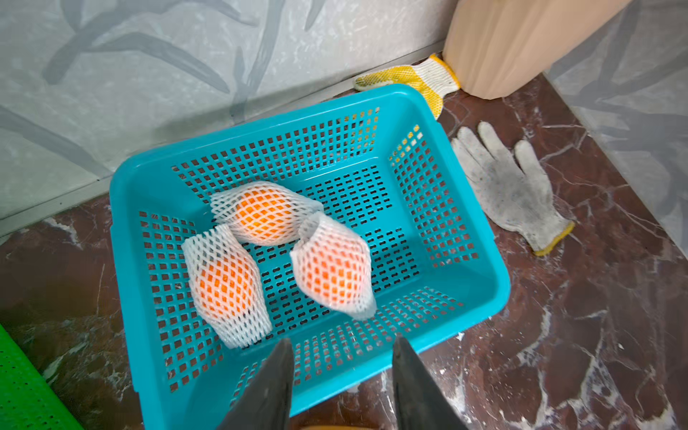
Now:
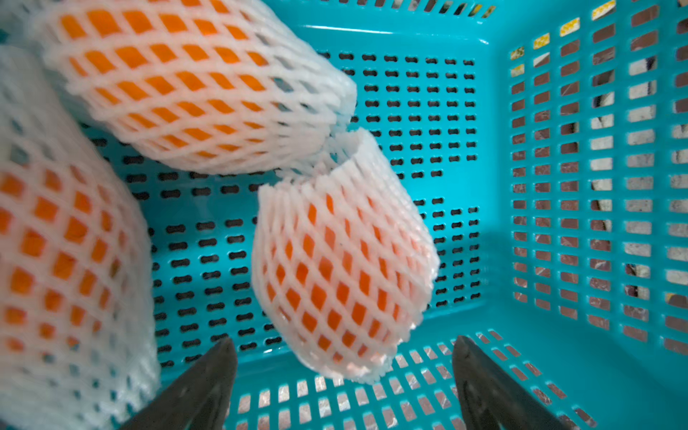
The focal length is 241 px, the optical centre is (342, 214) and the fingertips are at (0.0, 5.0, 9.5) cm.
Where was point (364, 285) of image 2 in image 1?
[340, 273]
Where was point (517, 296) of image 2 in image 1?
[433, 265]
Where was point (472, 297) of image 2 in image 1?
[414, 274]
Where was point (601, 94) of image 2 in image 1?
[428, 158]
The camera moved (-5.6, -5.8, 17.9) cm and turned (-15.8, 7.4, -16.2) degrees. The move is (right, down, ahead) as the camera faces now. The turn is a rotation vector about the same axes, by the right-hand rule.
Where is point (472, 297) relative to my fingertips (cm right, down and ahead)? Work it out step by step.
In image 1: (414, 274)
Lens distortion: small
Corrected for the turn = (414, 274) rotated by (15.8, -7.4, 16.2) degrees = (370, 219)
Shift in x = 370 - 472 = -102 px
Pixels from centre = 370 - 342 = 28 px
Depth = (focal length * move right - pixels from centre * move ahead) / shift = (241 * (-5.6) - 28 * 17.9) / (-102) = (-1349.6 - 501.2) / (-102) = -1850.8 / (-102) = 18.1 cm
Right of the camera ~ 9.8 cm
Down from the camera ~ 5.9 cm
From the fingertips = (right, down, depth) - fingertips = (9.8, 5.9, 18.1) - (0.0, 5.0, 9.5) = (9.8, 0.9, 8.6) cm
Is that point where the fingertips would close? no
